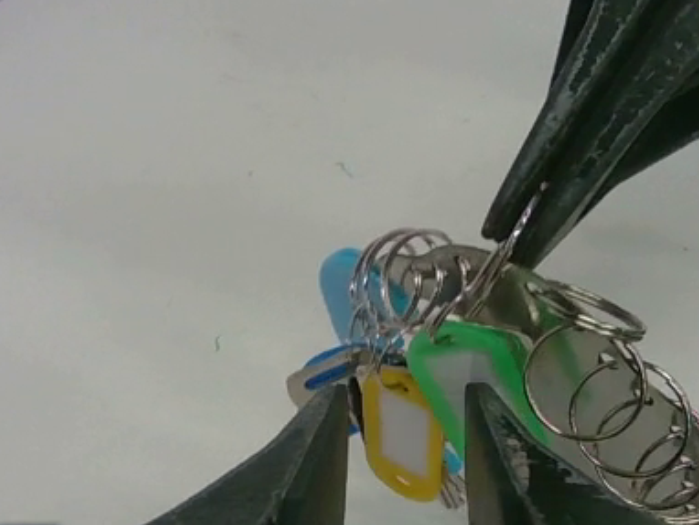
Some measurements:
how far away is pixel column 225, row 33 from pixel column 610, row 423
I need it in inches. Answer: 19.2 in.
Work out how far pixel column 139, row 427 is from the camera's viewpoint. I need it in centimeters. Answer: 33.9 cm.
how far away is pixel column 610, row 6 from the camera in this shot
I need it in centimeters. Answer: 11.4 cm.
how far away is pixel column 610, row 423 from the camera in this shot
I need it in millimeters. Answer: 135 mm.
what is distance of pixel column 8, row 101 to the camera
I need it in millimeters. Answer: 539 mm.
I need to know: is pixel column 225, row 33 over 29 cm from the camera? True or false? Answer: True.
